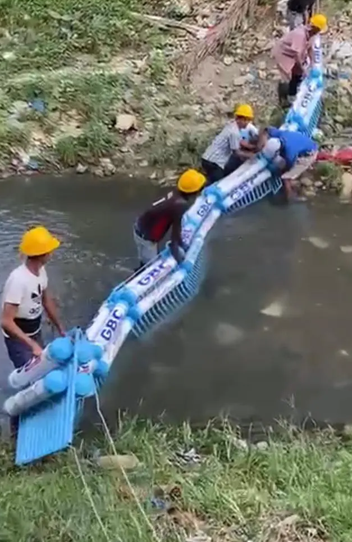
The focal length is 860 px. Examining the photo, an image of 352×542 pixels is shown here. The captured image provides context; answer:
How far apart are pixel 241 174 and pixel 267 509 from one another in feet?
13.6

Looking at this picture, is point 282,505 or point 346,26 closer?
point 282,505

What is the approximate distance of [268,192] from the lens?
8492 millimetres

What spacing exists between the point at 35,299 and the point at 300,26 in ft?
17.9

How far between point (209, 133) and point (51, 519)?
231 inches

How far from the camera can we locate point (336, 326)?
6.87 metres

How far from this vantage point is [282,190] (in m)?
8.58

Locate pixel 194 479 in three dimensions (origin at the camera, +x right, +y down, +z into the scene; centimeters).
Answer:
(10, 116, 484)

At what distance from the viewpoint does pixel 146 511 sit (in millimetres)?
4363

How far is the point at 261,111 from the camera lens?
31.6 feet

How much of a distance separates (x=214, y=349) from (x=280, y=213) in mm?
2264

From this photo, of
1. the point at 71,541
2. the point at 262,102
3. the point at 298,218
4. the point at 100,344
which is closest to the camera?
the point at 71,541

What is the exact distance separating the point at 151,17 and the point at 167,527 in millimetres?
7889

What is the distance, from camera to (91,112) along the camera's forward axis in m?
9.42

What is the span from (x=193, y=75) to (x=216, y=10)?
1352 millimetres

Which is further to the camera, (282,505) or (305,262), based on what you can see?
(305,262)

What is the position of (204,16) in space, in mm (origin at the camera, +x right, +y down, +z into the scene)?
(364, -3229, 10866)

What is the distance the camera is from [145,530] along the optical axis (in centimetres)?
407

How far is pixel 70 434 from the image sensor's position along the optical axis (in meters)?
4.87

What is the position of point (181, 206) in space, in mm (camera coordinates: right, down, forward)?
(42, -482, 6459)

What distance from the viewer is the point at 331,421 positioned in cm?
587

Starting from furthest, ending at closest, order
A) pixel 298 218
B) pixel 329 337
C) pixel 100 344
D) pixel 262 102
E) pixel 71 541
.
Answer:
pixel 262 102
pixel 298 218
pixel 329 337
pixel 100 344
pixel 71 541

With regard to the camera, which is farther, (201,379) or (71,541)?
(201,379)
